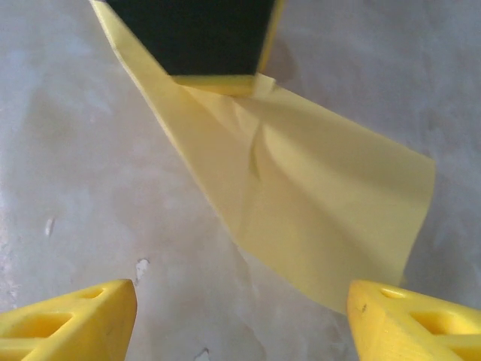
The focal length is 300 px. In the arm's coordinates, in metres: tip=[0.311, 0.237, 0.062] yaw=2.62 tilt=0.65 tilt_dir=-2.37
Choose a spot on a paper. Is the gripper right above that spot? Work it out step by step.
Paper: at (325, 198)
Going straight down, the gripper lands at: (219, 274)
Gap right in the image: about 0.056 m
Gap up in the image: about 0.038 m
Image right, in the arm's axes = (cos(yaw), sin(yaw)) = (cos(2.62), sin(2.62)) = (-0.867, 0.498)
Image up, in the arm's axes = (-sin(yaw), cos(yaw)) = (-0.498, -0.867)
Move = gap right * image right + gap up * image up = 0.056 * (-0.867, 0.498) + 0.038 * (-0.498, -0.867) = (-0.067, -0.005) m
Goal = tip + move = (0.311, 0.237) + (-0.067, -0.005) = (0.244, 0.232) m
Length of the move = sqrt((-0.067)^2 + (-0.005)^2) = 0.067 m
Lined up (within 0.02 m)? 0.067 >= 0.02, so no
